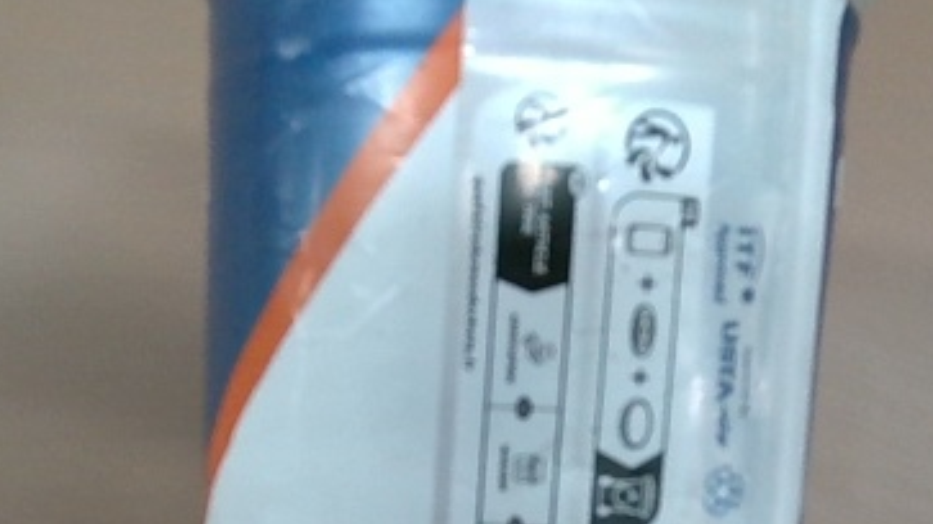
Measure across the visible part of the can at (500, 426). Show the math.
Physical size ≈ 5.3 cm
Edges: (209, 426), (808, 426)
Size in pixels = 808 - 209 = 599 px
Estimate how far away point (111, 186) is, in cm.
23.7
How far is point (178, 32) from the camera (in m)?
0.236
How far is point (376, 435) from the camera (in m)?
0.079
